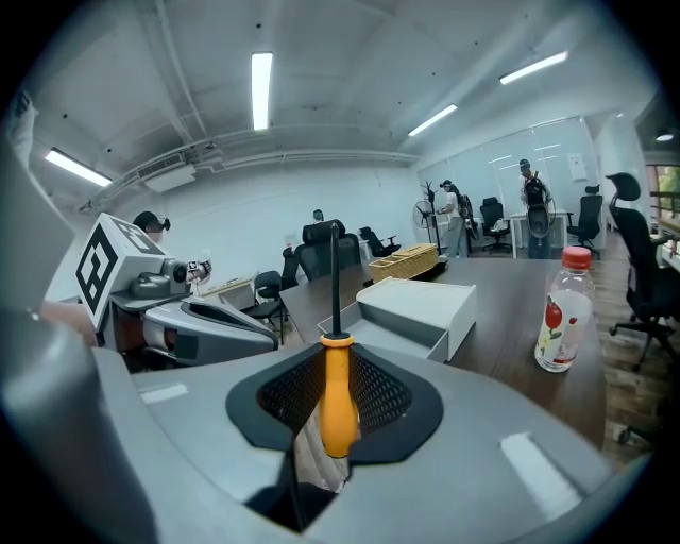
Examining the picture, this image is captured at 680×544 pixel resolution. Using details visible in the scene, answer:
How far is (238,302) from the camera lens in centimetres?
256.2

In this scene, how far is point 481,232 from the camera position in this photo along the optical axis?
280.7cm

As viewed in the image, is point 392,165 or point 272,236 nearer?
point 272,236

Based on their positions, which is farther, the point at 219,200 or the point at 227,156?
the point at 219,200

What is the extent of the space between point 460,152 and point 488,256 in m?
2.546

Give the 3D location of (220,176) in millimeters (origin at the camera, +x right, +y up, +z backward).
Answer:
(-2468, 1836, -2563)

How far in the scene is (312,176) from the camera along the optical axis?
3.254 metres

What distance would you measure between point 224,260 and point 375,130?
13.937 ft

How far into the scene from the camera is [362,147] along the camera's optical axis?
3.216 m

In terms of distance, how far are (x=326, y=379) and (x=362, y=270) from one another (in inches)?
35.41

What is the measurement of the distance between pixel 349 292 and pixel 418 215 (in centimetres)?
447.5

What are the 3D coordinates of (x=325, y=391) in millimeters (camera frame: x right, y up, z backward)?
(-11, -88, -95)

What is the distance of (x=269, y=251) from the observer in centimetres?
301.0

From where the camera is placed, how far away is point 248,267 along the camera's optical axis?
113.01 inches

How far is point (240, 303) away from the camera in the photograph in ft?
8.428

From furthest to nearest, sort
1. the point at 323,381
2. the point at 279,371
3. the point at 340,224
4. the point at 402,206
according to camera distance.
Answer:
1. the point at 402,206
2. the point at 340,224
3. the point at 323,381
4. the point at 279,371

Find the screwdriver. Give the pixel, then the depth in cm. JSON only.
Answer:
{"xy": [338, 404], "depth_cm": 9.2}

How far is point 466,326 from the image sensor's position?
0.827 ft
